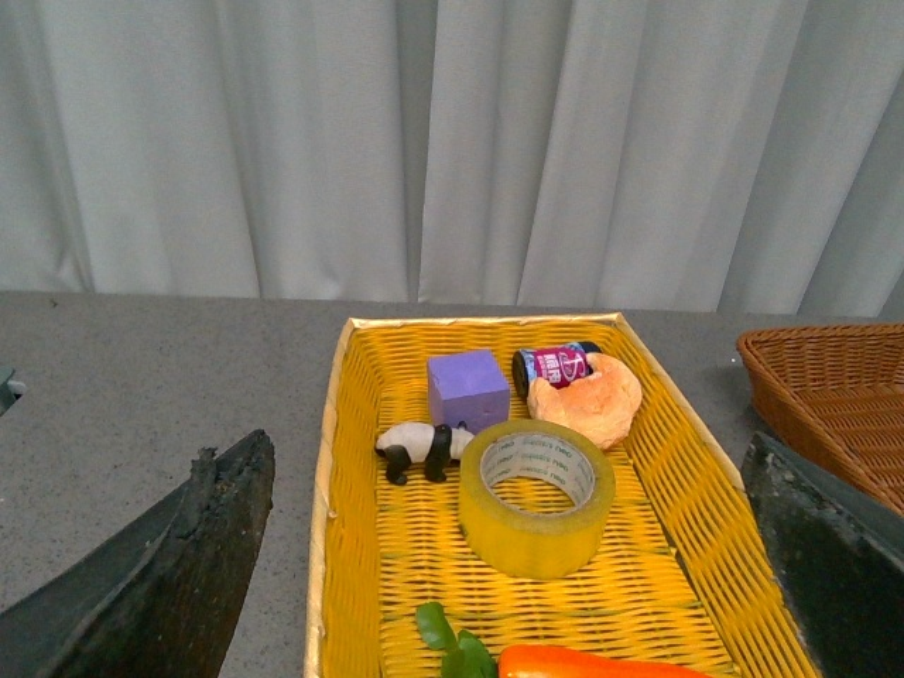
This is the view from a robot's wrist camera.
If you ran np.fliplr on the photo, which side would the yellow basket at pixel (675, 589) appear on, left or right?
left
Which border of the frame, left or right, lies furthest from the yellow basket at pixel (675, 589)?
left
